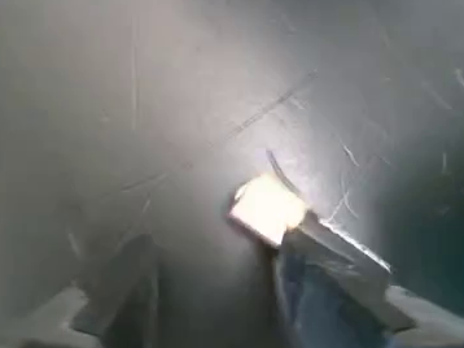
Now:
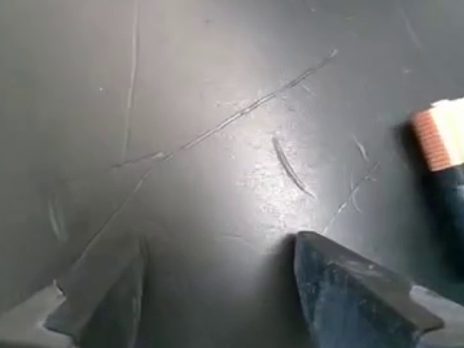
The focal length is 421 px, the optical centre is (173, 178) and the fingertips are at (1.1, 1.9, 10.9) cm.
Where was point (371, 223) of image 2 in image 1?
[364, 223]
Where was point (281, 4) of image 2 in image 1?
[267, 29]
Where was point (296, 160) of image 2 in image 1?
[289, 170]
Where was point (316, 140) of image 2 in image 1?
[308, 150]
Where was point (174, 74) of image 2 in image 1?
[173, 100]
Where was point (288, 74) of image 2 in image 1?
[277, 92]
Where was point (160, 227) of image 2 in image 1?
[169, 241]
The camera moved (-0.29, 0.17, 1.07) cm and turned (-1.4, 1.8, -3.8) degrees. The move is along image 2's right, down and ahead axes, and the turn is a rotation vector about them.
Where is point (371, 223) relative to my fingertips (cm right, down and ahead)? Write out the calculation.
Match in image 1: (364, 223)
Lens distortion: small
Without the rotation = (364, 223) rotated by (1.4, -1.8, 3.8) degrees = (345, 224)
Disparity in x = 345 - 371 = -26 px
Pixels from centre = 345 - 173 = 172 px
Depth = (focal length × move right - pixels from centre × move ahead) / disparity = (421 × (-0.29) - 172 × 1.07) / (-26) = (-122.09 - 184.04) / (-26) = -306.13 / (-26) = 11.8 cm
Right of the camera = (x - centre x) × depth / focal length = (371 - 173) × 11.8 / 421 = 5.5 cm
Down from the camera = (y - centre y) × depth / focal length = (223 - 178) × 11.8 / 421 = 1.3 cm
Offset = (right, down, depth) - fingertips = (5.5, 1.3, 11.8) - (1.1, 1.9, 10.9) = (4.4, -0.6, 0.9) cm
Between the fingers? maybe
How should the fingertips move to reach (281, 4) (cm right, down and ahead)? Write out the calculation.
Match in image 1: (267, 29)
Lens distortion: small
Without the rotation = (267, 29) rotated by (1.4, -1.8, 3.8) degrees = (264, 25)
Disparity in y = 25 - 4 = 21 px
Pixels from centre = 25 - 178 = -153 px
Depth = (focal length × move down - pixels from centre × move ahead) / disparity = (421 × 0.17 - (-153) × 1.07) / 21 = (71.57 - (-163.71)) / 21 = 235.28 / 21 = 11.2 cm
Right of the camera = (x - centre x) × depth / focal length = (281 - 173) × 11.2 / 421 = 2.9 cm
Down from the camera = (y - centre y) × depth / focal length = (4 - 178) × 11.2 / 421 = -4.6 cm
Offset = (right, down, depth) - fingertips = (2.9, -4.6, 11.2) - (1.1, 1.9, 10.9) = (1.8, -6.5, 0.3) cm
Between the fingers? no
